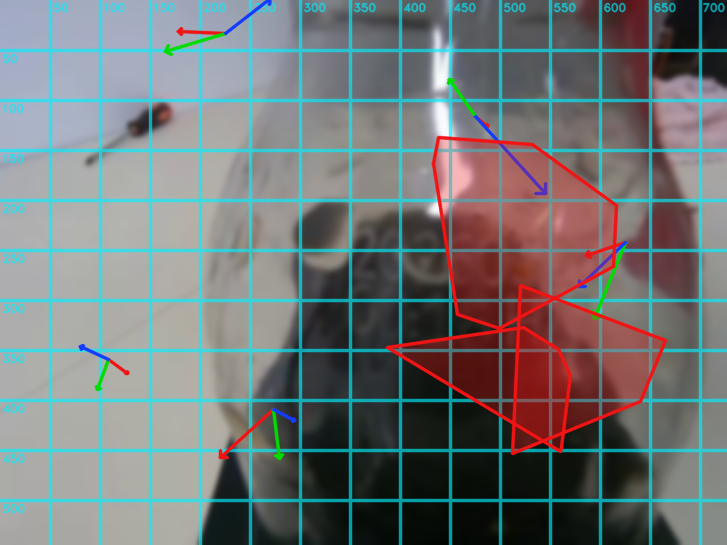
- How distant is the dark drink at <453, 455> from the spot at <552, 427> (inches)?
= 1.1
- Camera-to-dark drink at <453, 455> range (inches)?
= 3.1
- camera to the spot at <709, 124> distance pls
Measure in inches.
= 15.9
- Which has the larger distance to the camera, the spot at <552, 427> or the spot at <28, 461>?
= spot at <28, 461>
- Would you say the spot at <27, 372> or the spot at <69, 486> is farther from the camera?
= spot at <27, 372>
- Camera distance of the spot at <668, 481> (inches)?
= 5.4
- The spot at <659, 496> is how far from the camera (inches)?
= 5.1
